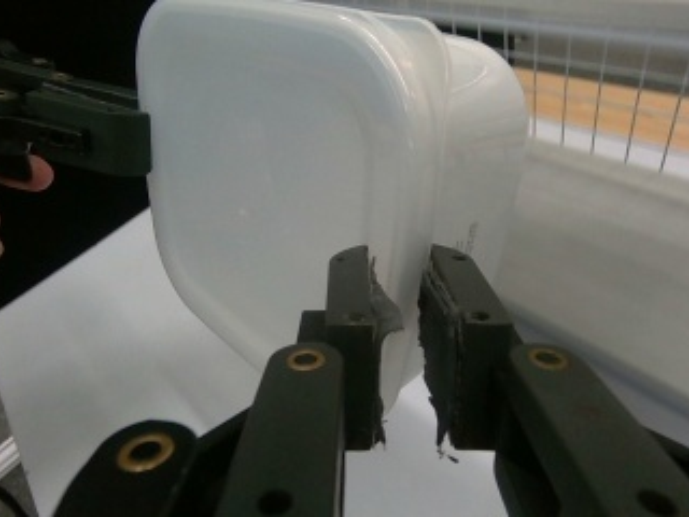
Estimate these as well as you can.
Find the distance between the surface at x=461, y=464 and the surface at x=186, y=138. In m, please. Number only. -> 0.215
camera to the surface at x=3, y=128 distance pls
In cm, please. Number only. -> 16.1
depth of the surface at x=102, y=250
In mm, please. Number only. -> 488
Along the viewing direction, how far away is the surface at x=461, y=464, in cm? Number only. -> 25.5
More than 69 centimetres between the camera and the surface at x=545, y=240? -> nope
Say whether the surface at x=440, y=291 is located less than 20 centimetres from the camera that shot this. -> yep
